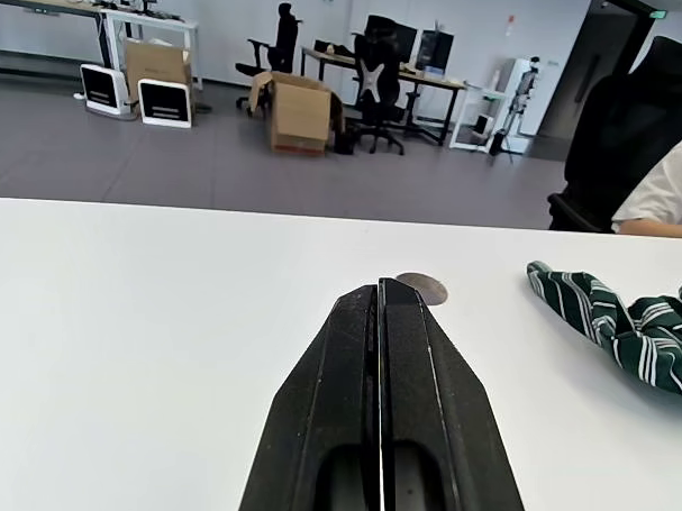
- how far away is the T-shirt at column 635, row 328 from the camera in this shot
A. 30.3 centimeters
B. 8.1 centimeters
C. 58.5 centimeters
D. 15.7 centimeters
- A
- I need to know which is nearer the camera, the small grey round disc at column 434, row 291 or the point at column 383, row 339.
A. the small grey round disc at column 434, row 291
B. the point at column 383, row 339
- B
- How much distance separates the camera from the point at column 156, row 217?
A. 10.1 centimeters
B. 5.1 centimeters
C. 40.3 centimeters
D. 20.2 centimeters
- C
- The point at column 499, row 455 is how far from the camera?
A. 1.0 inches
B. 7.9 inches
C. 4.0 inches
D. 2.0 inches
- D
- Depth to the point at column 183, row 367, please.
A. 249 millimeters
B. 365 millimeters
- A
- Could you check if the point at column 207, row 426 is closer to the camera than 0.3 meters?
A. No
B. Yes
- B
